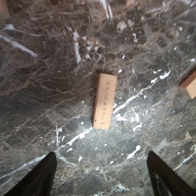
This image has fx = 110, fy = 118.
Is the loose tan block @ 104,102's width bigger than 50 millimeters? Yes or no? No.
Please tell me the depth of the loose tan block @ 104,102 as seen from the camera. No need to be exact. 16 centimeters.
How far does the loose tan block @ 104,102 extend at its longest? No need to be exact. 8 centimeters.
